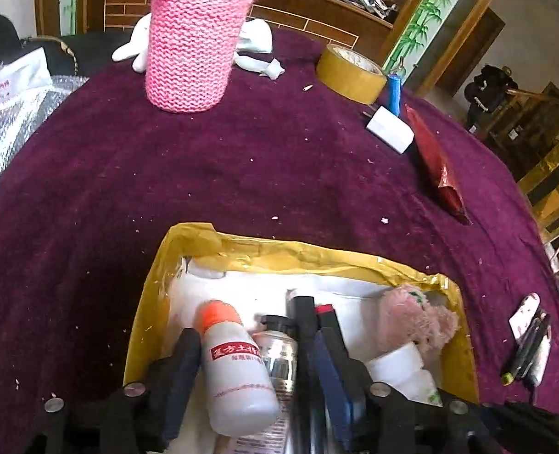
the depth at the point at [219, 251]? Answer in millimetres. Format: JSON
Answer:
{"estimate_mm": 125}
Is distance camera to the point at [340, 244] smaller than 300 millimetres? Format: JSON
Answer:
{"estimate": true}
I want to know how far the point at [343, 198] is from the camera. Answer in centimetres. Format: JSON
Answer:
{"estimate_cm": 23.3}
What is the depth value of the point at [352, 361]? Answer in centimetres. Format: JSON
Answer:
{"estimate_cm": 8.9}
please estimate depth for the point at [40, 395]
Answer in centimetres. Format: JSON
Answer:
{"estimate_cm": 8.4}
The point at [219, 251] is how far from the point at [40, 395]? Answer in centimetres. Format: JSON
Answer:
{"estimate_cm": 12.5}
